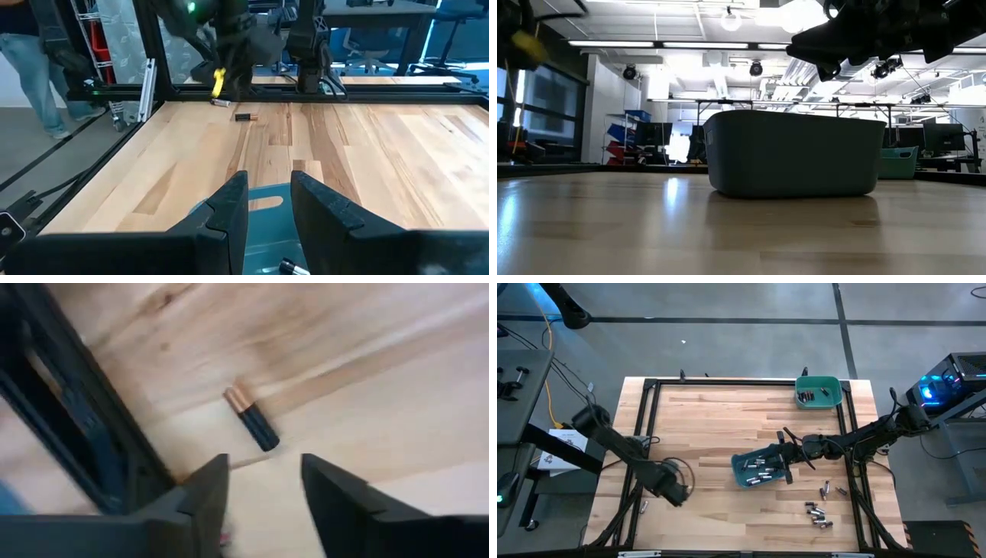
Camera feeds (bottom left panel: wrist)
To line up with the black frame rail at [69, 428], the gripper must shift left.
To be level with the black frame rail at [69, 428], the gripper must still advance 6.9 cm.
